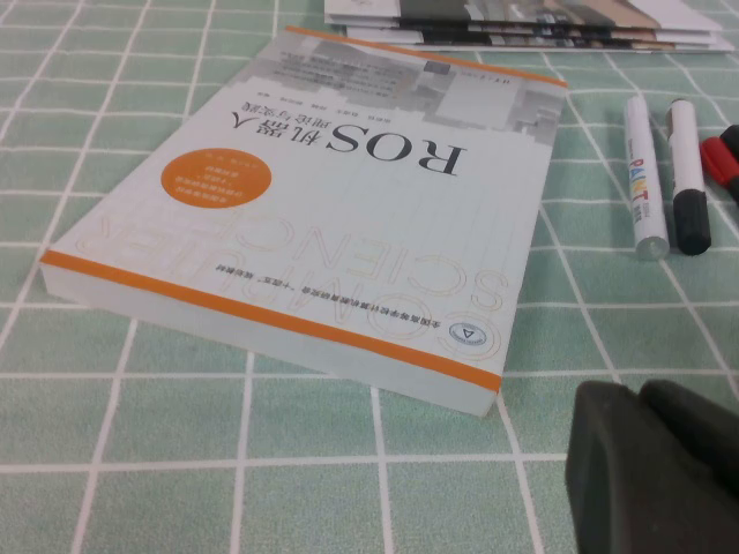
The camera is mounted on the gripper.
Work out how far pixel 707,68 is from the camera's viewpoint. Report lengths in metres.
0.494
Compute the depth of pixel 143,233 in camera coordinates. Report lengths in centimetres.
30.3
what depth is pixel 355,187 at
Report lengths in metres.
0.340
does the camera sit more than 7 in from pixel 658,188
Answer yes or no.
Yes.
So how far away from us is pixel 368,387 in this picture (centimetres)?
27.3
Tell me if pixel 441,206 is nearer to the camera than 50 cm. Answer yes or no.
Yes.
